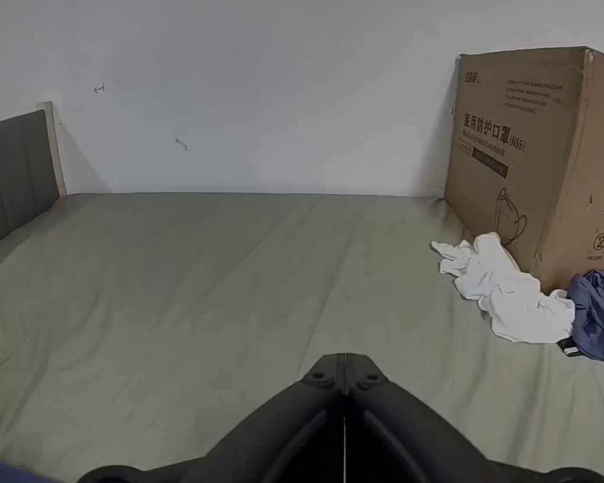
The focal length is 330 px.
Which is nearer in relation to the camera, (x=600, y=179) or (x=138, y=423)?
(x=138, y=423)

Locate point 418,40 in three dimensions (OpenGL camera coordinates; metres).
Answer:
(0.351, 0.627, -0.875)

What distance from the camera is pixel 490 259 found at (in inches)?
24.35

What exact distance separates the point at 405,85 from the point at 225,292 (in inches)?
32.29

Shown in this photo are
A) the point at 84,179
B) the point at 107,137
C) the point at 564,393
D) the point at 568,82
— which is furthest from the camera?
the point at 84,179

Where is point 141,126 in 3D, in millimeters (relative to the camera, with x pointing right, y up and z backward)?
(-583, 399, -1075)

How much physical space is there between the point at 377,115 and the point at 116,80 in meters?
0.928

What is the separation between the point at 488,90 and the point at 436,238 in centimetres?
42.0

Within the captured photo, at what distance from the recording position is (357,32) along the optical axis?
88.4 cm

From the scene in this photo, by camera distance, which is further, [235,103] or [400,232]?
[235,103]

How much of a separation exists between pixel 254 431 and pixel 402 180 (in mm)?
1115

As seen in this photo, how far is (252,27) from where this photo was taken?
90.1 cm

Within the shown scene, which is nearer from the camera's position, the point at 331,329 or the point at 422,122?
the point at 331,329

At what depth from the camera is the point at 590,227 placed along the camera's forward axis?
0.474 meters

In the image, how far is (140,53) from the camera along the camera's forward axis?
3.130ft

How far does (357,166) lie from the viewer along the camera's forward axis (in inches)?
42.80

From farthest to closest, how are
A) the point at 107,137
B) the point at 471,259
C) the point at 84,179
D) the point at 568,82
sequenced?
the point at 84,179
the point at 107,137
the point at 471,259
the point at 568,82

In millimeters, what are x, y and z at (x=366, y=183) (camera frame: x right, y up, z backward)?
(218, 196, -1111)

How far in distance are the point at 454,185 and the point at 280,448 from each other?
108.2 centimetres

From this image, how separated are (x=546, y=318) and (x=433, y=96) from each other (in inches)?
30.83

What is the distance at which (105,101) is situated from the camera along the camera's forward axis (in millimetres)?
1038

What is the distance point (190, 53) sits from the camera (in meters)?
0.949

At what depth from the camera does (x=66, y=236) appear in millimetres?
832
